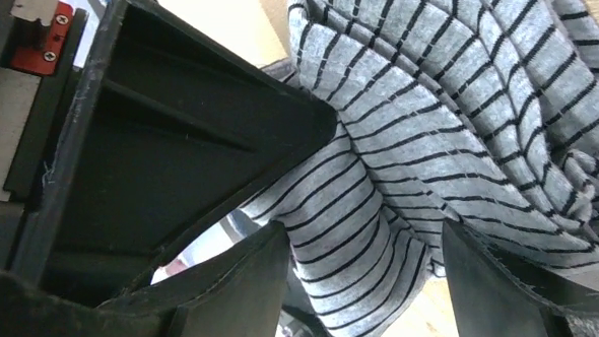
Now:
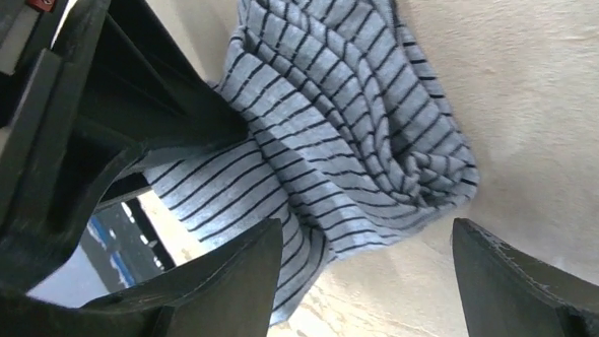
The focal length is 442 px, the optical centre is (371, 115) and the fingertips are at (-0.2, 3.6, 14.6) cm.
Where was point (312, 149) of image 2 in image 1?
[426, 139]
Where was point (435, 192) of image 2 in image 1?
out of view
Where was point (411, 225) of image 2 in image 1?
[573, 266]
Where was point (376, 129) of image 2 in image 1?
[520, 116]
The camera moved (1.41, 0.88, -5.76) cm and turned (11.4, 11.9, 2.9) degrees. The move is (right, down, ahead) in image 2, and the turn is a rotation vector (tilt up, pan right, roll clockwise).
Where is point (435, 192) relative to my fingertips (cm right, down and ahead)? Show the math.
In image 1: out of view, so can't triangulate
Estimated depth: about 14.9 cm
Right of the camera = (x - centre x) * depth / focal length = (435 - 371) * 14.9 / 442 = 2.2 cm
Down from the camera = (y - centre y) * depth / focal length = (192 - 115) * 14.9 / 442 = 2.6 cm
Offset = (right, down, depth) - fingertips = (2.2, 2.6, 14.9) - (-0.2, 3.6, 14.6) = (2.4, -1.0, 0.3) cm
Would closing now pinch that exact spot? maybe
